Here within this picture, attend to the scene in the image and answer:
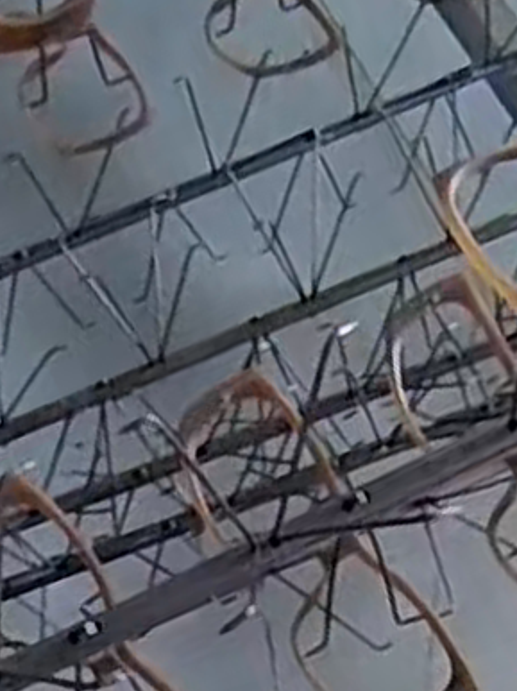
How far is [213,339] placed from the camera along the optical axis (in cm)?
68.9

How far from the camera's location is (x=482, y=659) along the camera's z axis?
77.7 cm

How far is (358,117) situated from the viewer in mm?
704

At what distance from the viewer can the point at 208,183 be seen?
70.1 cm

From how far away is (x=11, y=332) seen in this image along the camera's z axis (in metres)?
0.722

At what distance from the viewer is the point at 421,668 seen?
801mm

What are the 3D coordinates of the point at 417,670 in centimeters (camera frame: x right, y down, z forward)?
(10.2, 20.8, 80.0)

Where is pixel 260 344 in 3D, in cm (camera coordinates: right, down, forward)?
(0.1, 0.0, 69.2)

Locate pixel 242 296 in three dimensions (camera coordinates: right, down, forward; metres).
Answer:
(-0.009, -0.026, 0.690)

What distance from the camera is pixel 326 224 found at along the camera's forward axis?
0.695 meters

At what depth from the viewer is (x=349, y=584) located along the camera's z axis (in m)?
0.788

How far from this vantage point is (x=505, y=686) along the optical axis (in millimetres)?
773
